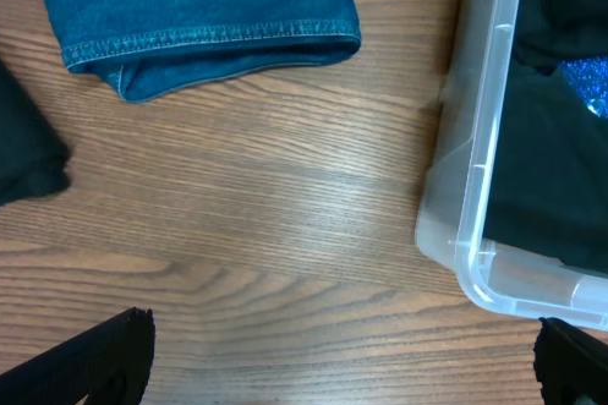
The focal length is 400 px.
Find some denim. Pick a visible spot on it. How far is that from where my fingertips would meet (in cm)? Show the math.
Where the fingertips would meet: at (339, 332), depth ≈ 9.5 cm
Denim: at (163, 31), depth ≈ 27.4 cm
Ahead = object depth - fingertip depth = 27.4 - 9.5 = 17.9 cm
Right of the fingertips ≈ -12.4 cm
Down from the fingertips ≈ -14.6 cm
Total distance = √(ahead² + right² + down²) = √(17.9² + (-12.4)² + (-14.6)²) = 26.2 cm
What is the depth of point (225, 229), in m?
0.32
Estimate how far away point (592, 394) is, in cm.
7.5
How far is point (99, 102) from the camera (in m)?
0.31
